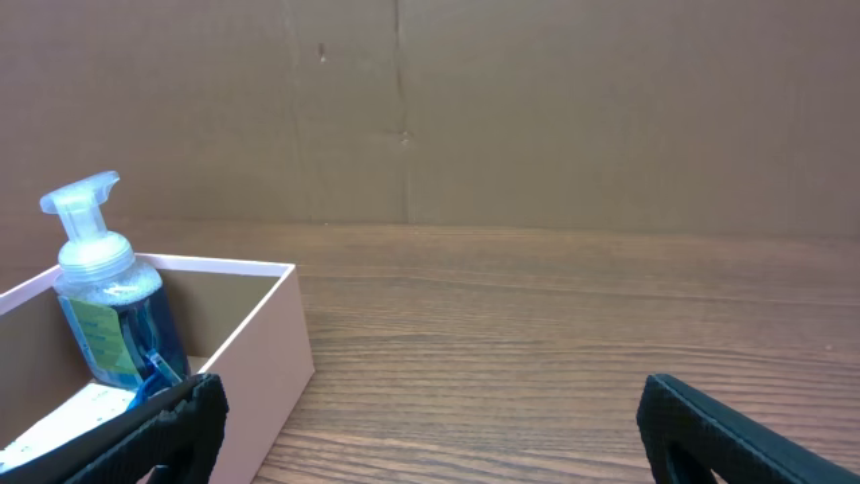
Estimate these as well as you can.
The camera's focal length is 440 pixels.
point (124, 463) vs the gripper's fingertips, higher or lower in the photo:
lower
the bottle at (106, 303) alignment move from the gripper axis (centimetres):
22 to the left, 9 down
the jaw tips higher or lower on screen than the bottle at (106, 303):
lower
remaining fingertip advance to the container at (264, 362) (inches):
6
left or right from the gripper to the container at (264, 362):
left
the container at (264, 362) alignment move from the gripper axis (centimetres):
11 to the left, 12 down
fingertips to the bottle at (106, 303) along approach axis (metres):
0.18
